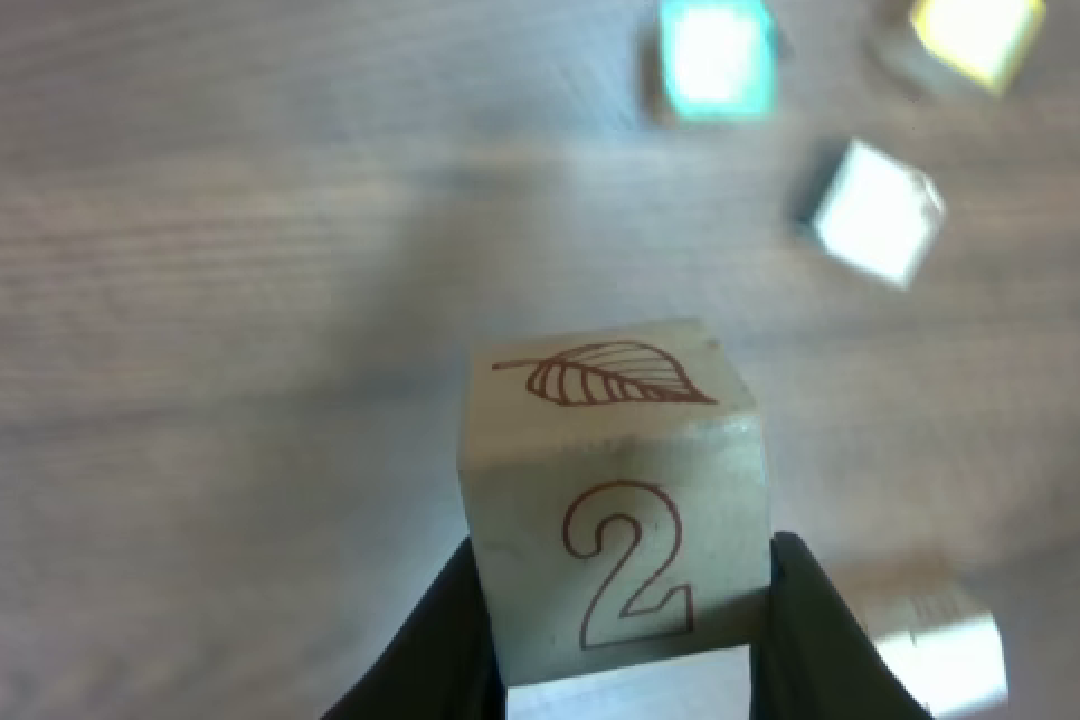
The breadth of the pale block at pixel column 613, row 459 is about 3.0 centimeters.
